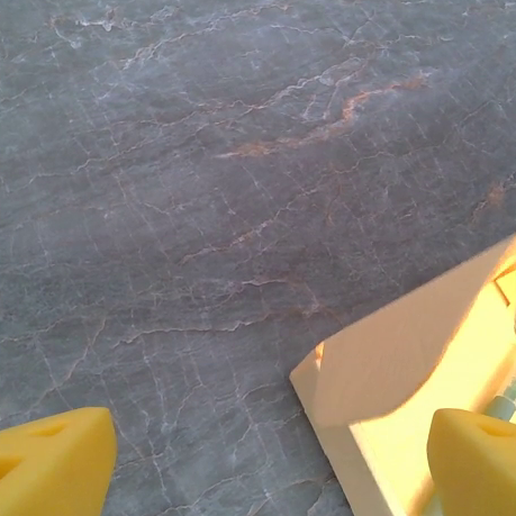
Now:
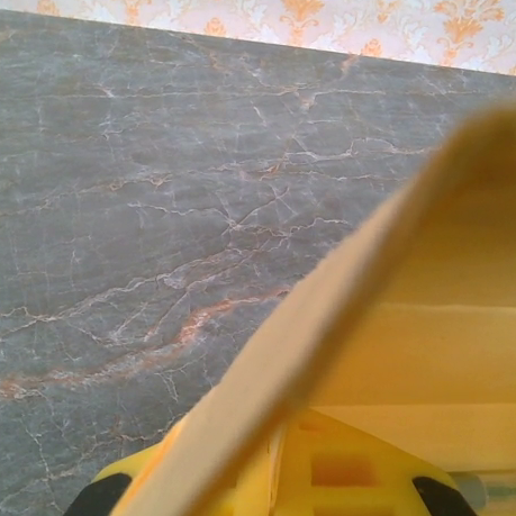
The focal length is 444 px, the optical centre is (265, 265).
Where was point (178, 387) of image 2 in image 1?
[354, 144]
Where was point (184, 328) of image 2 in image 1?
[344, 110]
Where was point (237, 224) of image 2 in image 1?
[350, 39]
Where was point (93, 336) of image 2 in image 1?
[292, 117]
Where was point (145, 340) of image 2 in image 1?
[324, 118]
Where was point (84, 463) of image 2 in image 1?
[321, 185]
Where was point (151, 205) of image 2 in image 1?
[287, 25]
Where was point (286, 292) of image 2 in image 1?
[396, 87]
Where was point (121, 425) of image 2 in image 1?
[332, 165]
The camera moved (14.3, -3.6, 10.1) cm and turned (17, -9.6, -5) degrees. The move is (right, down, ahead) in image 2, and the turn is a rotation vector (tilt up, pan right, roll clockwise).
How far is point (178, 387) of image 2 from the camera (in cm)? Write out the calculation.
Same point in image 1: (354, 144)
Lens distortion: small
Without the rotation = (354, 144) rotated by (-17, 9.6, 5) degrees = (436, 288)
Parallax in x = 436 - 178 = 258 px
Pixels from centre = 436 - 265 = 171 px
Depth = (focal length · move right - pixels from centre · move ahead) / parallax = (444 · 14.3 - 171 · 10.1) / 258 = (6349.2 - 1727.1) / 258 = 4622.1 / 258 = 17.9 cm
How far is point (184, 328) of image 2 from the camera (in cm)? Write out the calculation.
Same point in image 1: (344, 110)
Lens distortion: small
Without the rotation = (344, 110) rotated by (-17, 9.6, 5) degrees = (425, 255)
Parallax in x = 425 - 184 = 241 px
Pixels from centre = 425 - 265 = 160 px
Depth = (focal length · move right - pixels from centre · move ahead) / parallax = (444 · 14.3 - 160 · 10.1) / 241 = (6349.2 - 1616) / 241 = 4733.2 / 241 = 19.6 cm
